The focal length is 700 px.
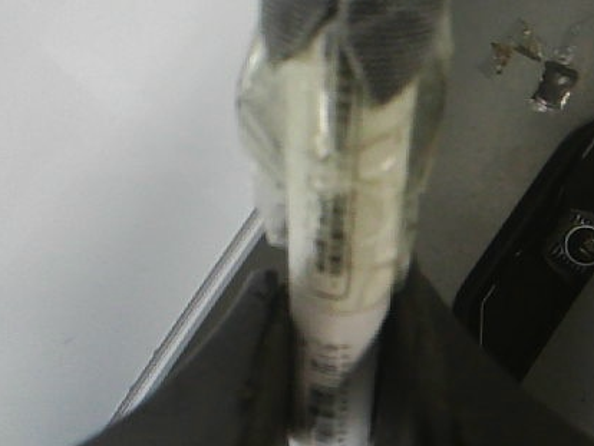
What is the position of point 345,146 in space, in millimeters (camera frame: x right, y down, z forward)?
(6, -10, 88)

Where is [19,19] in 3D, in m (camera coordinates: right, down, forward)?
(-0.097, -0.071, 0.249)

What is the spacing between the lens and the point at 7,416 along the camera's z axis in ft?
1.133

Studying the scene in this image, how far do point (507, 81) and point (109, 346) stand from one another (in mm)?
806

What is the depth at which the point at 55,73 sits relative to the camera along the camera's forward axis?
26.8cm

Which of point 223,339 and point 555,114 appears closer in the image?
point 223,339

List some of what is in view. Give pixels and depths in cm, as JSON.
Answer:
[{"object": "marker", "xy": [340, 237], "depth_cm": 9.7}, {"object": "round button", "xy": [586, 237], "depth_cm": 83.8}, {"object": "whiteboard", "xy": [39, 108], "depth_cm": 27.2}]

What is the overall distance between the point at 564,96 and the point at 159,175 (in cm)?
82.5

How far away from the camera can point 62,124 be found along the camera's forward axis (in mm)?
282

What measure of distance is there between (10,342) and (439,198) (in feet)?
2.583

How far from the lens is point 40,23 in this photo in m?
0.254

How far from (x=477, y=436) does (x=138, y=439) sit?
34mm

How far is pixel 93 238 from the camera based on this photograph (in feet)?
1.059

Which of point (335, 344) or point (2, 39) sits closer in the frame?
point (335, 344)

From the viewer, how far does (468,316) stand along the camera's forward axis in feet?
3.200

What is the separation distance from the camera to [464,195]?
102.7 centimetres

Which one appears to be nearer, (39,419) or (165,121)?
(165,121)

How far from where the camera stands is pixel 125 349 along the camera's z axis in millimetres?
374
